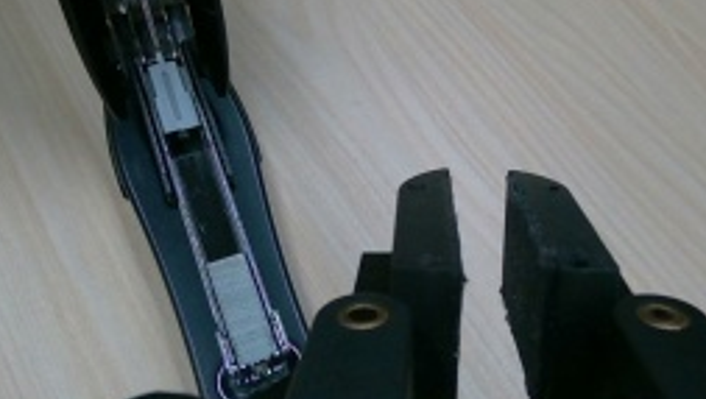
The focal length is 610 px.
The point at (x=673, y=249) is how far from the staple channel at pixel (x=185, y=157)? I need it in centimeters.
21.1
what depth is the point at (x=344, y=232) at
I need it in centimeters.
24.9
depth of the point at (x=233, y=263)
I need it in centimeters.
19.7
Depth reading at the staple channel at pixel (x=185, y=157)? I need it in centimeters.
21.7
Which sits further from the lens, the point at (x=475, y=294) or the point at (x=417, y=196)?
point at (x=475, y=294)
